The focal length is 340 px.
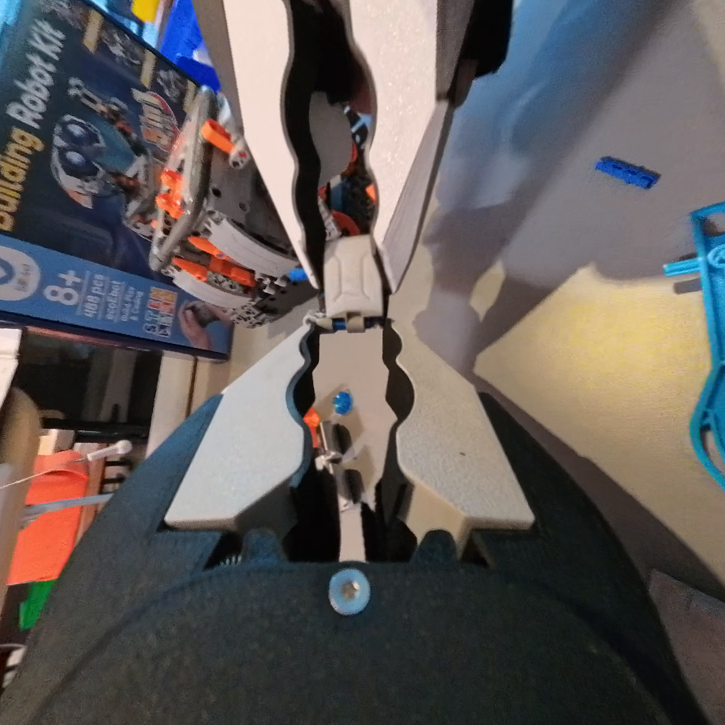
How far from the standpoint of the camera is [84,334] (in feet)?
0.941

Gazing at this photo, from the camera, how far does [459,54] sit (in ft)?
0.293

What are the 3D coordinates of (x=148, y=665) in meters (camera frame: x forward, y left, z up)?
(0.042, 0.027, -0.038)

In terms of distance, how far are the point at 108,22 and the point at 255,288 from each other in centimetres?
32.6

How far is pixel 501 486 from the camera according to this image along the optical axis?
70mm

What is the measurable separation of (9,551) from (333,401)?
26.0cm

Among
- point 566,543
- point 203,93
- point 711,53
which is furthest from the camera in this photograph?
point 203,93

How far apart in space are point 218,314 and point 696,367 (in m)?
0.387

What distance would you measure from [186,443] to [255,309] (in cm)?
22.2

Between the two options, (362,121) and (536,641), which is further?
(362,121)

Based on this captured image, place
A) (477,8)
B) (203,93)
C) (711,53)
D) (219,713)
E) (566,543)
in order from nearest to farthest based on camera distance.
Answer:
(219,713)
(566,543)
(477,8)
(711,53)
(203,93)

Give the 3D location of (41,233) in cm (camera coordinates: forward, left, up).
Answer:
(26.9, 26.7, 10.7)

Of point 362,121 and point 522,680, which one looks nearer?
point 522,680

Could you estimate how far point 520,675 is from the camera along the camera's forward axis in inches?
1.69

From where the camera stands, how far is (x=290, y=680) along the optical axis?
0.041m

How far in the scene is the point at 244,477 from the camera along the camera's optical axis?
7.0 centimetres

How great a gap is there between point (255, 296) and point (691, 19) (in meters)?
0.264

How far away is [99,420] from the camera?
121.3 centimetres

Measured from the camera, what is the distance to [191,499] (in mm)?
65

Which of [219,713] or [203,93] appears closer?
[219,713]

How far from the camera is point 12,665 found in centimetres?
240.7

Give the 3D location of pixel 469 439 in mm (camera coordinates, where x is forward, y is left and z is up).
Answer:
(80, -25, -18)

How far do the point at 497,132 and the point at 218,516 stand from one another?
224 mm
